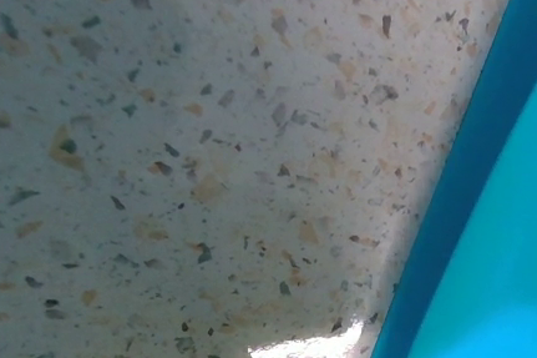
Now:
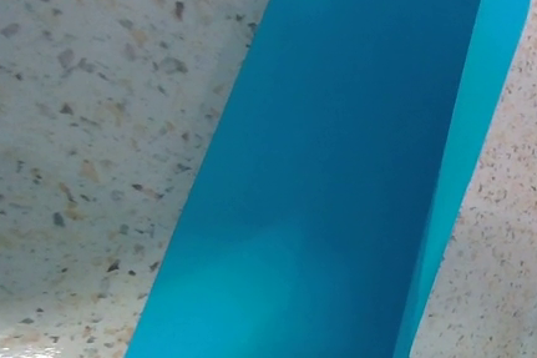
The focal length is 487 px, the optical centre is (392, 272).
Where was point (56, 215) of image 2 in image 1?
[282, 284]
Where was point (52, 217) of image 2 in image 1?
[279, 287]
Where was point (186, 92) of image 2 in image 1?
[397, 122]
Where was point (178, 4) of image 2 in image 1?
[385, 18]
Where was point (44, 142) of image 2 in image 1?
[265, 212]
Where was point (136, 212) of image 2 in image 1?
[355, 265]
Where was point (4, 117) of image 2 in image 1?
[229, 195]
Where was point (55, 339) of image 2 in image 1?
out of view
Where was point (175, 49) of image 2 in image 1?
[383, 73]
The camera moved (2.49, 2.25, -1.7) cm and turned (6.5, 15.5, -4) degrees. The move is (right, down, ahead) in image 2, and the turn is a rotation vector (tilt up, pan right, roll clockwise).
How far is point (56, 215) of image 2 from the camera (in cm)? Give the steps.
Same point in image 1: (282, 284)
Lens distortion: small
Corrected for the turn = (282, 284) rotated by (-6.5, -15.5, 4) degrees = (126, 331)
Parallax in y = 331 - 215 = 116 px
Pixels from centre = 331 - 272 = 59 px
Depth = (focal length * move down - pixels from centre * move ahead) / parallax = (487 * 2.25 - 59 * (-1.7)) / 116 = (1095.75 - (-100.3)) / 116 = 1196.05 / 116 = 10.3 cm
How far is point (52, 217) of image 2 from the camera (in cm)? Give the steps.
Same point in image 1: (279, 287)
Lens distortion: small
Corrected for the turn = (279, 287) rotated by (-6.5, -15.5, 4) degrees = (122, 334)
Parallax in y = 334 - 217 = 117 px
Pixels from centre = 334 - 272 = 62 px
Depth = (focal length * move down - pixels from centre * move ahead) / parallax = (487 * 2.25 - 62 * (-1.7)) / 117 = (1095.75 - (-105.4)) / 117 = 1201.15 / 117 = 10.3 cm
